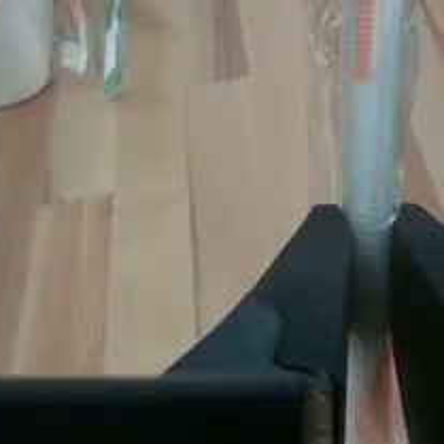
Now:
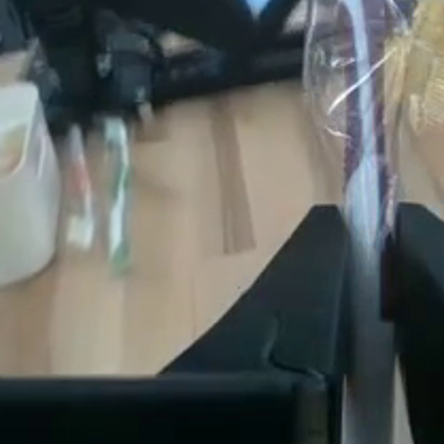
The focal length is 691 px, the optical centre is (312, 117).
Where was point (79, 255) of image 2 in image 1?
[74, 80]
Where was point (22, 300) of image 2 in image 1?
[20, 120]
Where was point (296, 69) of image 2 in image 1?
out of view
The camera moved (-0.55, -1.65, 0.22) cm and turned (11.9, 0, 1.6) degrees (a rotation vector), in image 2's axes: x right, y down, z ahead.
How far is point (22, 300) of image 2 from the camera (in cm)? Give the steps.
Same point in image 1: (20, 120)
Lens distortion: small
Without the rotation = (20, 120) rotated by (-11.9, 0, -1.6) degrees = (15, 274)
Shift in y = 274 - 300 = -26 px
Pixels from centre = 274 - 117 = 157 px
Depth = (focal length * move down - pixels from centre * move ahead) / shift = (691 * (-1.65) - 157 * 0.22) / (-26) = (-1140.15 - 34.54) / (-26) = -1174.69 / (-26) = 45.2 cm
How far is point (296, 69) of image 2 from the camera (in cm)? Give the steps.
Same point in image 1: out of view, so can't triangulate
Depth by eye ~ 63.7 cm
